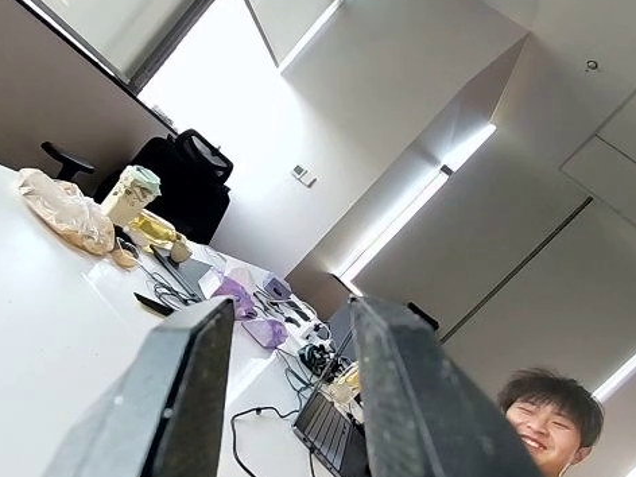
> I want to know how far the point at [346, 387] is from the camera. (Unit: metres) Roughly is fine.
1.07
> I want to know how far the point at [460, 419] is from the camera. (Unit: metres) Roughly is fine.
0.06
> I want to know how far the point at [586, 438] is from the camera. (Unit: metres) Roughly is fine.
0.80
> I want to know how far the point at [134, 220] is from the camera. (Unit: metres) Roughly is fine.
0.93
